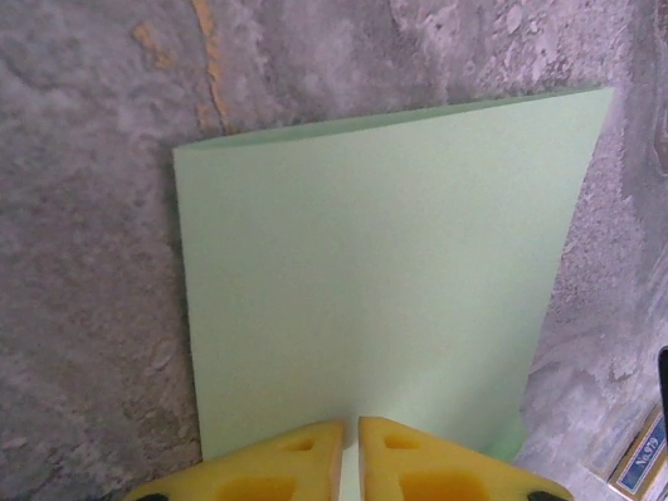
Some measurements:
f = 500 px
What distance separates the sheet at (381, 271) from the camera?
About 8.0 centimeters
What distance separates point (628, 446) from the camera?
About 29.5 centimeters
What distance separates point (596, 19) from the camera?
About 9.5 centimeters
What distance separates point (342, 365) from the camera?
About 8.4 centimeters
